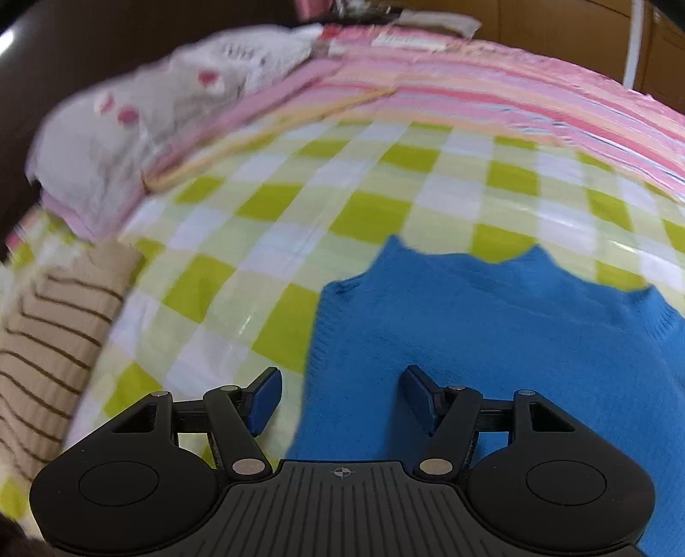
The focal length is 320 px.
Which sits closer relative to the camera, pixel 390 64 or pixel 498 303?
pixel 498 303

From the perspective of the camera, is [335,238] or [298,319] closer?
[298,319]

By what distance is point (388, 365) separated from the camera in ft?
0.51

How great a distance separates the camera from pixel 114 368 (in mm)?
223

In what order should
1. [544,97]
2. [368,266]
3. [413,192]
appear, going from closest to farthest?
1. [368,266]
2. [413,192]
3. [544,97]

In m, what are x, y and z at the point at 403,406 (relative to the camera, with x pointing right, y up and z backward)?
(0.028, -0.051, -0.140)

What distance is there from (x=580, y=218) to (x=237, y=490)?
12.65 inches

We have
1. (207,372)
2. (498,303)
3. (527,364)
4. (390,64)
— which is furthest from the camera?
(390,64)

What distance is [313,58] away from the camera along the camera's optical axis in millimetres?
557

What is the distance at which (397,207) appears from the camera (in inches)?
10.45

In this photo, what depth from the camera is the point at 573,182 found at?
26.3 cm

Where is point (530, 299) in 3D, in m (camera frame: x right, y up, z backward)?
(0.120, -0.003, -0.181)

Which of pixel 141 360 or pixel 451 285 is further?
pixel 141 360

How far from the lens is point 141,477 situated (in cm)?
4.5

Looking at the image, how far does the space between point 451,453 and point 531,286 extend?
167 mm

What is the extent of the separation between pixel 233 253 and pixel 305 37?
610 mm

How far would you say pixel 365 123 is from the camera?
1.302 ft

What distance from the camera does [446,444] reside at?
0.210 feet

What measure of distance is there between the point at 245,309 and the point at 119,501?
7.62 inches

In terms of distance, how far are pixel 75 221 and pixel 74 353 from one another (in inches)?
9.14

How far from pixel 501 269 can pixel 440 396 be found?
5.18 inches

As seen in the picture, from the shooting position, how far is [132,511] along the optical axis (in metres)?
0.04

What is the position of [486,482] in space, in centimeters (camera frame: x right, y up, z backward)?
(2.7, -3.5, -4.9)
